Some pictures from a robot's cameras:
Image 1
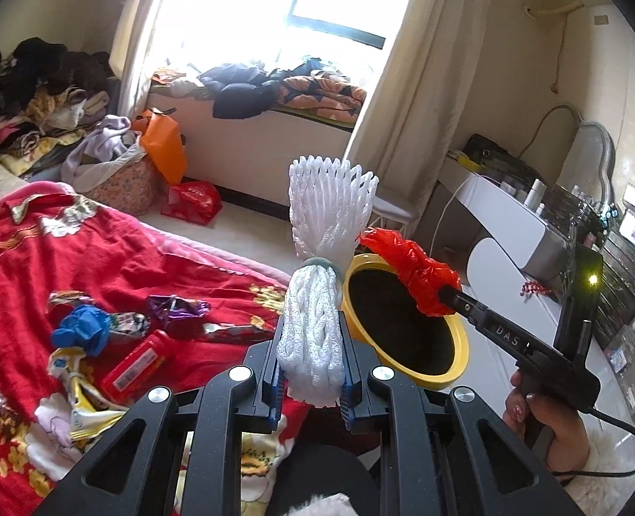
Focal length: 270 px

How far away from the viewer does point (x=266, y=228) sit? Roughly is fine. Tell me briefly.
The depth is 1536 mm.
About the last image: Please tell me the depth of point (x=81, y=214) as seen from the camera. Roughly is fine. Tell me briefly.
366 mm or so.
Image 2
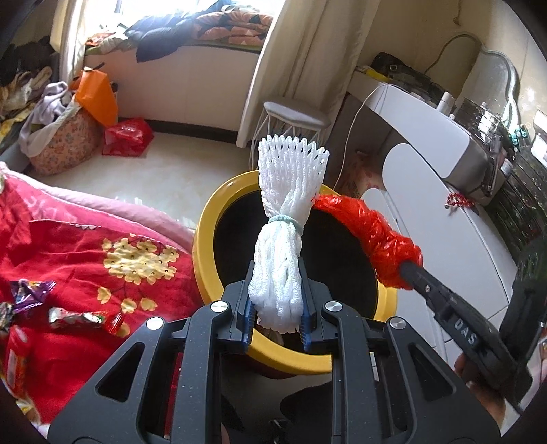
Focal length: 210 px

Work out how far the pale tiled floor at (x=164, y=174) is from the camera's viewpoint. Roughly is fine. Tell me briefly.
1027 mm, roughly.
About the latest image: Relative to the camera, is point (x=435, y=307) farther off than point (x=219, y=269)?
No.
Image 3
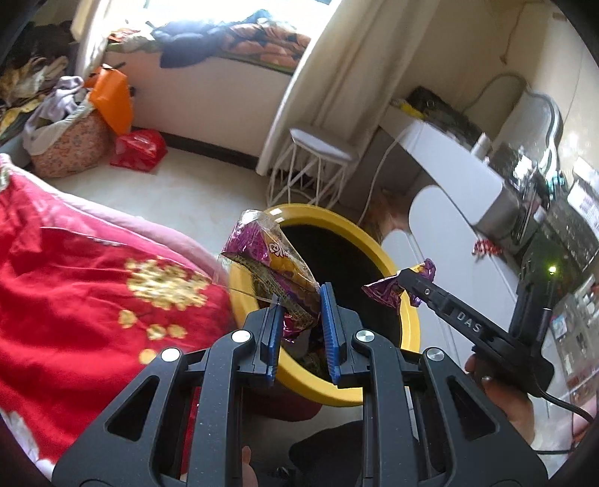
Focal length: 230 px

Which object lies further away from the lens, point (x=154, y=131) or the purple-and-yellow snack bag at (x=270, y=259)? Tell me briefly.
Point (x=154, y=131) is more distant.
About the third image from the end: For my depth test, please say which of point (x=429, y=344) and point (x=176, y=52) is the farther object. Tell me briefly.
Point (x=176, y=52).
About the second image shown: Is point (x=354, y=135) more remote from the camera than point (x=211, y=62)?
Yes.
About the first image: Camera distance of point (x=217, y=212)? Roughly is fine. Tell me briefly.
That's 1513 mm.
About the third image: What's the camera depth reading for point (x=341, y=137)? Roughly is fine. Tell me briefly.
1165 mm, roughly.
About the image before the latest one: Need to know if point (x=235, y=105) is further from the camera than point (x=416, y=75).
Yes.
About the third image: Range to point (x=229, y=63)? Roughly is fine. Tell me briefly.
Maybe 946 mm.
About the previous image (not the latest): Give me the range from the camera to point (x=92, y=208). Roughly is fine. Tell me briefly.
That's 218 mm.
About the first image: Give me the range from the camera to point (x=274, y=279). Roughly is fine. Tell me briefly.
Close to 438 mm.
